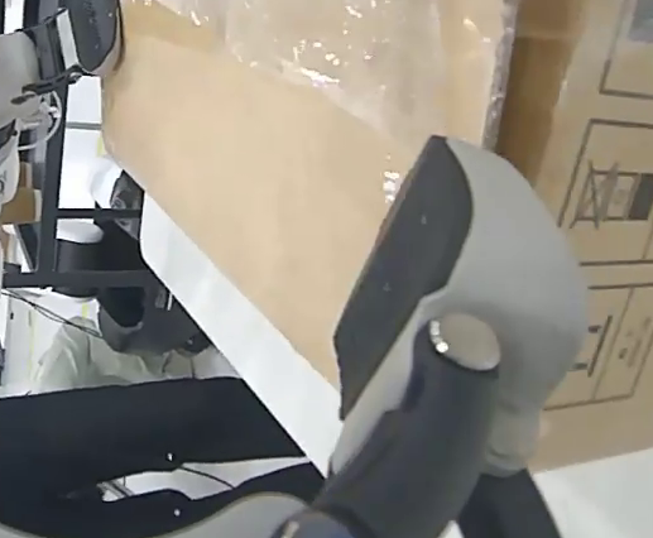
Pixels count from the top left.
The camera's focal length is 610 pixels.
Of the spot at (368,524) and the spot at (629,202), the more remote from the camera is the spot at (629,202).
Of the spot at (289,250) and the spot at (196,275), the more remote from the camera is the spot at (196,275).
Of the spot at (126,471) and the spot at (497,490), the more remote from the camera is the spot at (126,471).
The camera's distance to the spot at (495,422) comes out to 0.09 metres.
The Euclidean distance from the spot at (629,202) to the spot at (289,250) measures 0.09 metres.
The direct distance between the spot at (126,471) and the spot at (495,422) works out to 1.16 metres.
